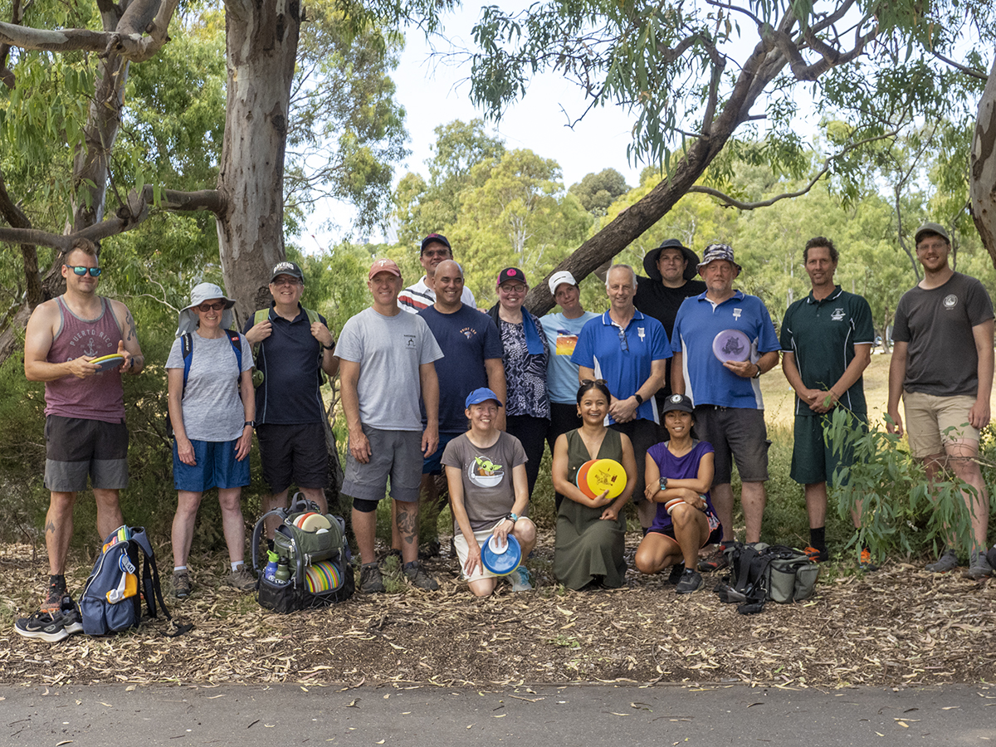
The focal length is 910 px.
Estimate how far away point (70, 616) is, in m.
5.129
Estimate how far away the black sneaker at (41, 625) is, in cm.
505.9
